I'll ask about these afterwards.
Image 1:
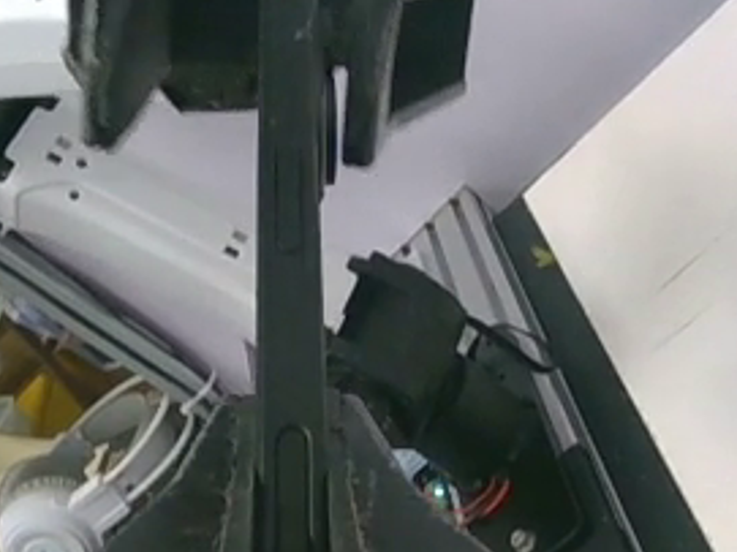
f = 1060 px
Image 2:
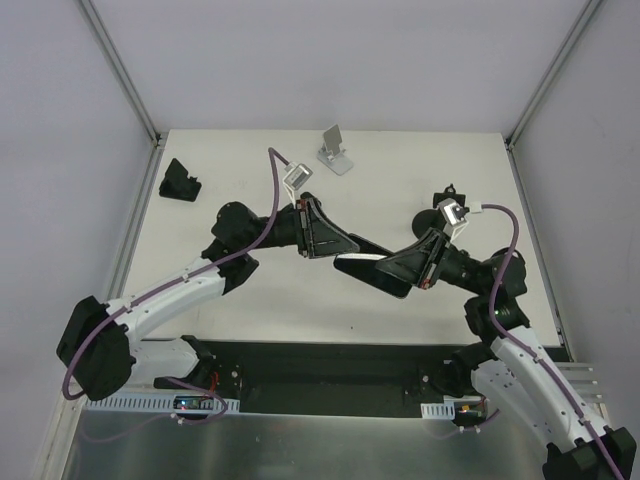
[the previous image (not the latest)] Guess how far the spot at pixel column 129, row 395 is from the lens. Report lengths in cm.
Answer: approximately 101.8 centimeters
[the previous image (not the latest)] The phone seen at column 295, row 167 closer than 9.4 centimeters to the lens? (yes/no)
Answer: no
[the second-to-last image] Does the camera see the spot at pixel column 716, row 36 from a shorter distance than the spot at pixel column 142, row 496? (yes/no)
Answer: yes
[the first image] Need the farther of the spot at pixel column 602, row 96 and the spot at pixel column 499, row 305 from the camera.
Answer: the spot at pixel column 602, row 96
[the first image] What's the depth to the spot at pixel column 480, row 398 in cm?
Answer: approximately 60.0 centimeters
